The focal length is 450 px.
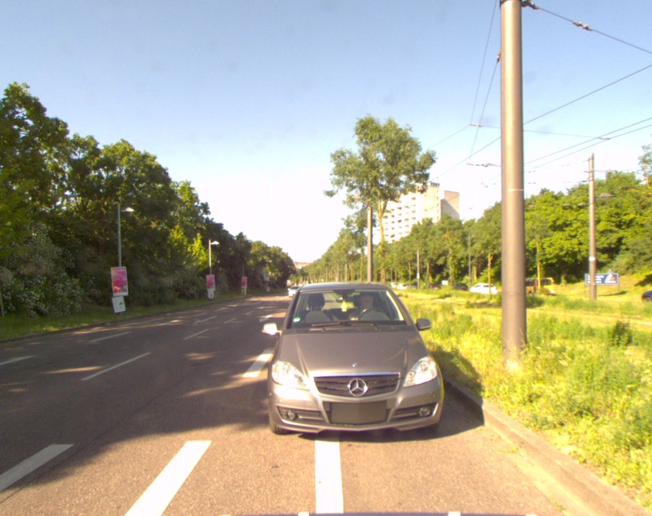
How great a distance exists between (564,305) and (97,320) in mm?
22671

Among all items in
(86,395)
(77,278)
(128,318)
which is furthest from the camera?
(77,278)

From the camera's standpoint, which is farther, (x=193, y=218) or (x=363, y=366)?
(x=193, y=218)

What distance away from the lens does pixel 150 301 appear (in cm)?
3217

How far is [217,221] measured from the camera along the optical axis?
6196cm

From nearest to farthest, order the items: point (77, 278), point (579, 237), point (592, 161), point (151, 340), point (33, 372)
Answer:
point (33, 372) < point (151, 340) < point (592, 161) < point (77, 278) < point (579, 237)

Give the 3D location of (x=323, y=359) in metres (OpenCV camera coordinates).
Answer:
(-0.04, 1.03, 4.43)

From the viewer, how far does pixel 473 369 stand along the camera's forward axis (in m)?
6.41

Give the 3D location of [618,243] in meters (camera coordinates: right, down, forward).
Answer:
(29.94, -1.32, 47.86)

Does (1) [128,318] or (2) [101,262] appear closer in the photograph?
(1) [128,318]

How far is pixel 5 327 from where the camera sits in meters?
16.9

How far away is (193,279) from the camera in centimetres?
4689

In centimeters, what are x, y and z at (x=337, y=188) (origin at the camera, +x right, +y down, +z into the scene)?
(41, -314, 2100)

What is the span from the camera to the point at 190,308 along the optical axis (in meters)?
34.0

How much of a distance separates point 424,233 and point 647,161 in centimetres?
3844

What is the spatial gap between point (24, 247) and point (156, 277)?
1976cm

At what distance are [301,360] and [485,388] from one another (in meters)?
2.94

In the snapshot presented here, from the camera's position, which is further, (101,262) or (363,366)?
(101,262)

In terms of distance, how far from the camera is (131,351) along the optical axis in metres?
11.8

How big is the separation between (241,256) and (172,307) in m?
27.7

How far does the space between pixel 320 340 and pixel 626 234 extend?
53774 mm

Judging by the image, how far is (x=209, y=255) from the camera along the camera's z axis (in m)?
51.1

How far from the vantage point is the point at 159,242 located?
95.5ft
